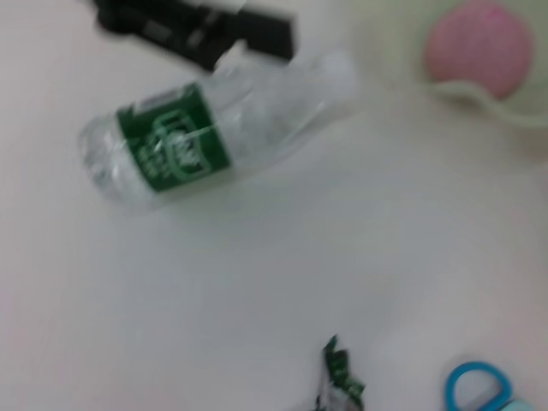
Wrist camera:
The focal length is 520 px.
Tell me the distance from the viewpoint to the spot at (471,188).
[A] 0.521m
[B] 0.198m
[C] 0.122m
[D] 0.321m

[D] 0.321m

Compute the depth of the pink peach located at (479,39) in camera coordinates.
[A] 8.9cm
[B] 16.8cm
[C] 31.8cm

[C] 31.8cm

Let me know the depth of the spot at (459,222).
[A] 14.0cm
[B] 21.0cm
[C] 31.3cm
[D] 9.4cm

[C] 31.3cm

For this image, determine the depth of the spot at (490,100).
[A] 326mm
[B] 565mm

[A] 326mm

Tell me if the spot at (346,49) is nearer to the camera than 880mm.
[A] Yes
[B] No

[A] Yes

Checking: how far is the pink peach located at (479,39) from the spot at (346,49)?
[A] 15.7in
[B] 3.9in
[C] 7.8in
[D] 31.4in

[B] 3.9in

